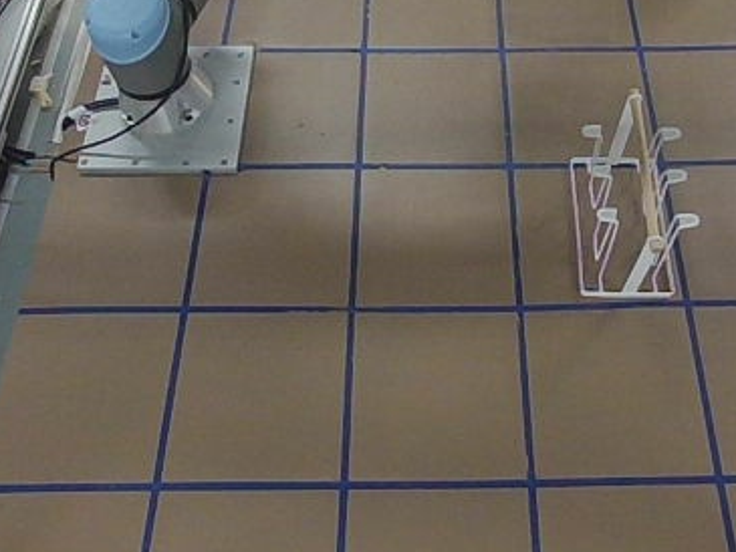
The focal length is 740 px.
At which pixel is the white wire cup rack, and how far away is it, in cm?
(626, 232), 111.6 cm
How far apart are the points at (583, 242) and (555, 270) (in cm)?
6.4
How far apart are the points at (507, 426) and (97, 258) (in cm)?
64.1
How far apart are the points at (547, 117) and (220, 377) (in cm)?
64.5
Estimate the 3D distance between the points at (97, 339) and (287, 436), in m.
0.306
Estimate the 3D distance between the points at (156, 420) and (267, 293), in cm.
22.2
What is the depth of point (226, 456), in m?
0.964
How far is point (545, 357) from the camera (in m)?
1.026
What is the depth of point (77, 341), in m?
1.039
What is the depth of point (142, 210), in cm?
114.6
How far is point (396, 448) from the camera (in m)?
0.969
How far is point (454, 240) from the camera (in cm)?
111.7
